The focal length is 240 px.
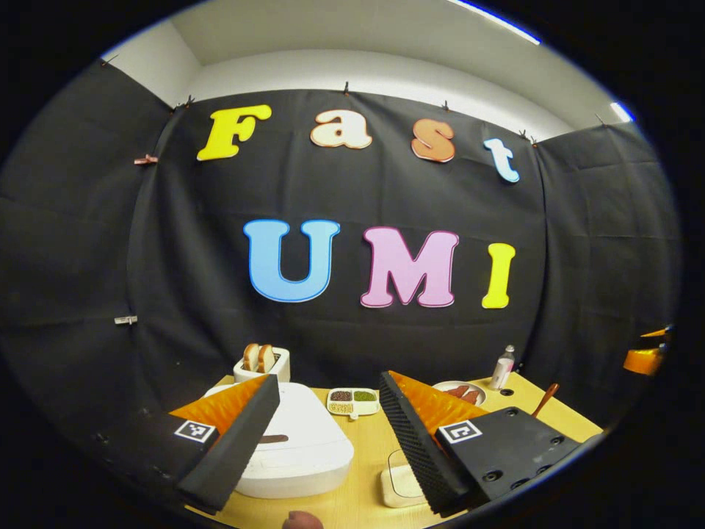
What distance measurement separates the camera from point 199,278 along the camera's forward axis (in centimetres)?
70.0

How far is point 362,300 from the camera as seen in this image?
781mm

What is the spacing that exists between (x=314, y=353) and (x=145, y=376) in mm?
733

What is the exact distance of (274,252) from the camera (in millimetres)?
752

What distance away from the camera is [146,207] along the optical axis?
643mm

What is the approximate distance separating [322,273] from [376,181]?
0.43 metres

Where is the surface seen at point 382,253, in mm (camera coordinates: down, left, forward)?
(-41, -104, 794)

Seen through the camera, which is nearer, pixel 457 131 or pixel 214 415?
pixel 214 415

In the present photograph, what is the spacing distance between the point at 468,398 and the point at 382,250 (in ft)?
2.12

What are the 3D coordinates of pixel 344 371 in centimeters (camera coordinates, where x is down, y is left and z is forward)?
(43.4, 2.2, 76.4)

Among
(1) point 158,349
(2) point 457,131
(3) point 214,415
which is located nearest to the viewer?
(3) point 214,415

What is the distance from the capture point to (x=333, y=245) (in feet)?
2.57

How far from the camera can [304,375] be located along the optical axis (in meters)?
0.74

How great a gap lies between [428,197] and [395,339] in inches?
23.34

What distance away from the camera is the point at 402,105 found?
842 mm

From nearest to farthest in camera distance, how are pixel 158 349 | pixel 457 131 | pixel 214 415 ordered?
pixel 214 415 < pixel 158 349 < pixel 457 131

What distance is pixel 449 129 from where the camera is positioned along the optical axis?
84.8 cm

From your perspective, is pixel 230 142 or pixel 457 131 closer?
pixel 230 142

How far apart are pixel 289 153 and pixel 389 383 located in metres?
0.88

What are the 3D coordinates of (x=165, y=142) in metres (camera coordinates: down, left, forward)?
(-0.642, 0.809, 0.662)

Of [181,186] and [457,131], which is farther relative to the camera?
[457,131]

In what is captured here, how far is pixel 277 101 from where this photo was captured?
2.523ft

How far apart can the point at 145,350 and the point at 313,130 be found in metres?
1.21
